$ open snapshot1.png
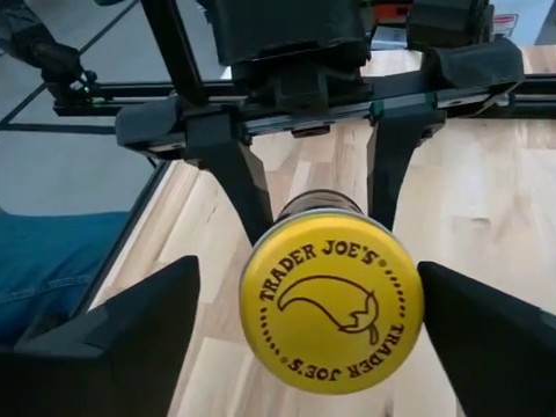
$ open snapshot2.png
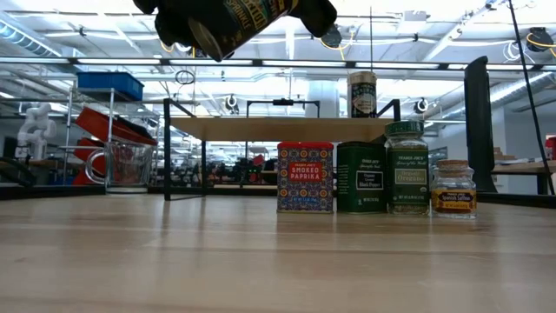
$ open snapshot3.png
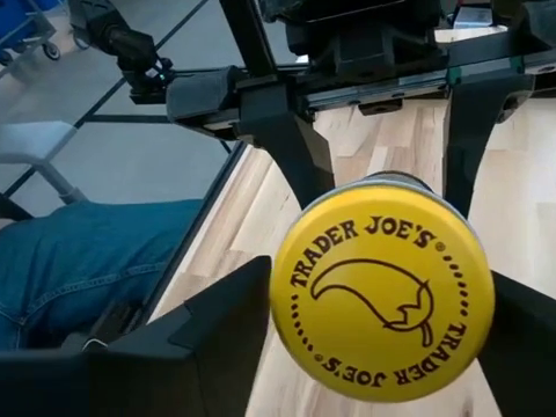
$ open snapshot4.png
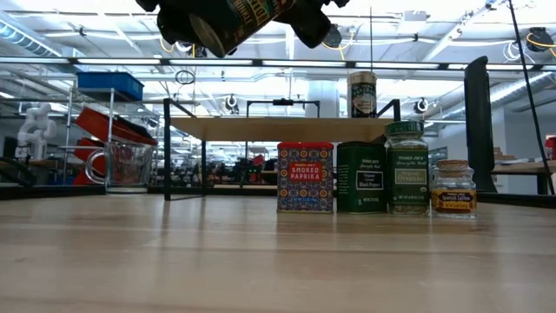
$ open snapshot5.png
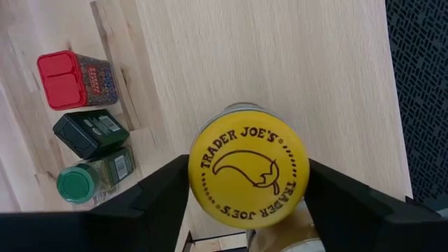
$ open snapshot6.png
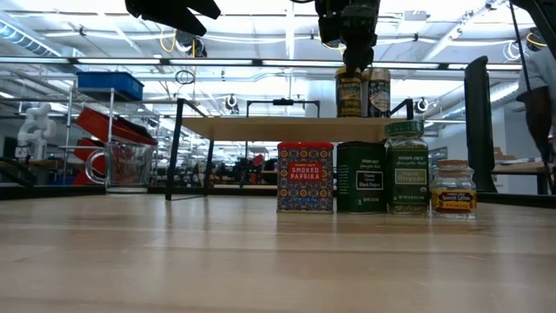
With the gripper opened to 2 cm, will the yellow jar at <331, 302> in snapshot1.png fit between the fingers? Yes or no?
no
